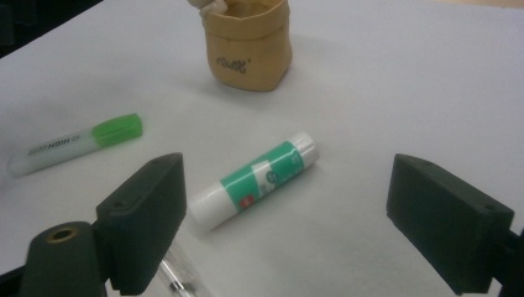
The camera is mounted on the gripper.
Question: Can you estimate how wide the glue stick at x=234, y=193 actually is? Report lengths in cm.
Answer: 2.4

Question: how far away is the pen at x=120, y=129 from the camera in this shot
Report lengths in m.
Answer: 0.248

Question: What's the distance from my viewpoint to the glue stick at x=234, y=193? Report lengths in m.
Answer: 0.176

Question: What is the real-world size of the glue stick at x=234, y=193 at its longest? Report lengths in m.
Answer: 0.097

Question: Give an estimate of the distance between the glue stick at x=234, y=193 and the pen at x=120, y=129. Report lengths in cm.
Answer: 14.1

